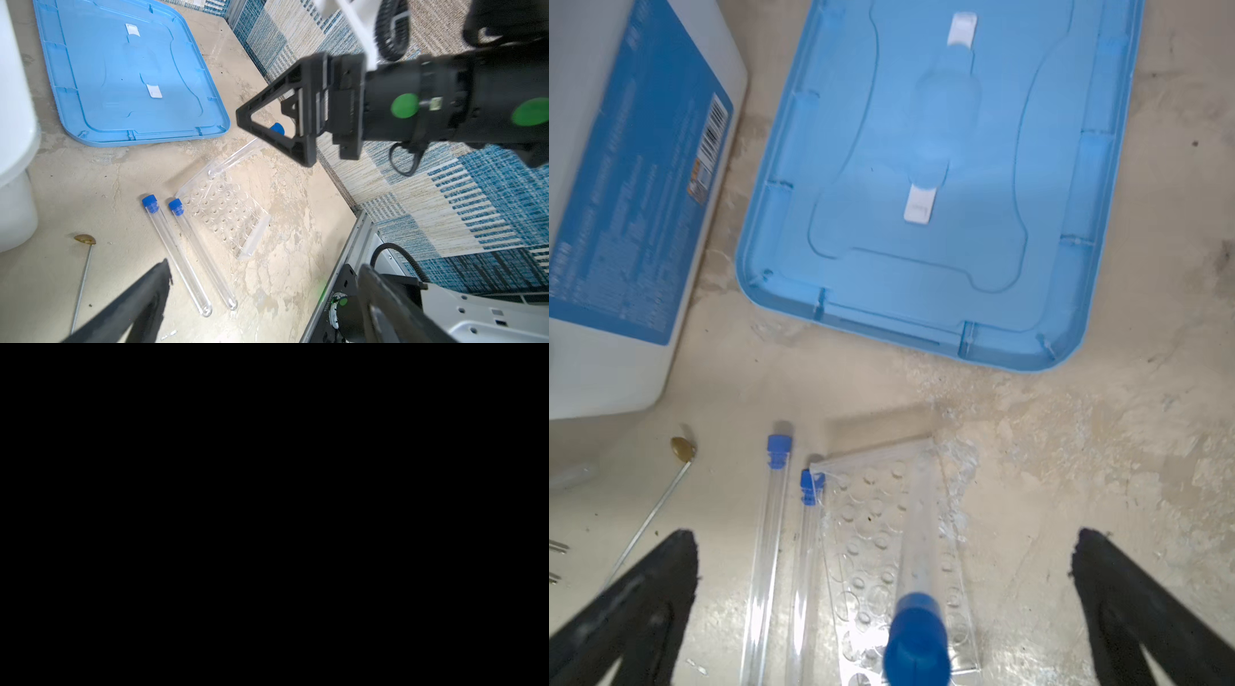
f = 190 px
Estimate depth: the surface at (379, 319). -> roughly 83 mm
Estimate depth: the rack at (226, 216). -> roughly 314 mm
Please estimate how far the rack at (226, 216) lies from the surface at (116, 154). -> roughly 176 mm
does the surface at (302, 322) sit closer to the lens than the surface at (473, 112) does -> no
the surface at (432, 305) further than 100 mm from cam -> yes
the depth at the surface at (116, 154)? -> roughly 264 mm
